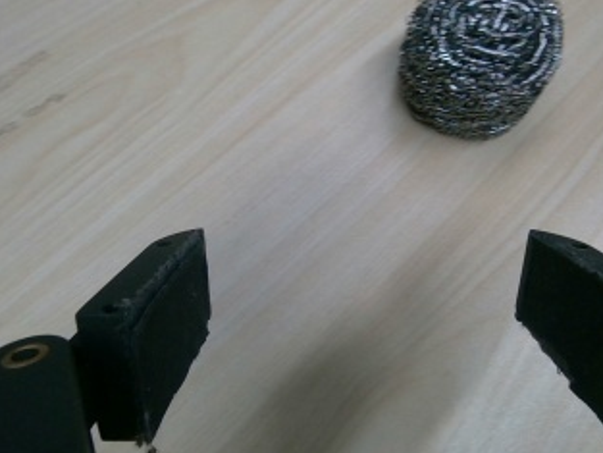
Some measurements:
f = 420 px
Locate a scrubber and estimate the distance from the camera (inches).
(482, 62), 5.5 inches
